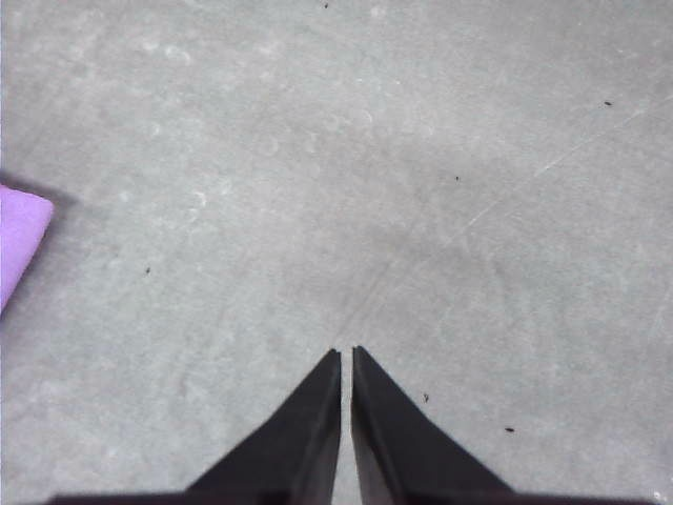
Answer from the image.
the spot at (x=640, y=172) range from camera: 34 centimetres
the spot at (x=158, y=200) depth from viewpoint: 32 centimetres
the spot at (x=461, y=335) depth from viewpoint: 31 centimetres
camera range to the spot at (x=56, y=84): 35 centimetres
more remote of the spot at (x=650, y=31) and the spot at (x=603, y=255): The spot at (x=650, y=31)
distance from camera to the spot at (x=285, y=455): 8 centimetres
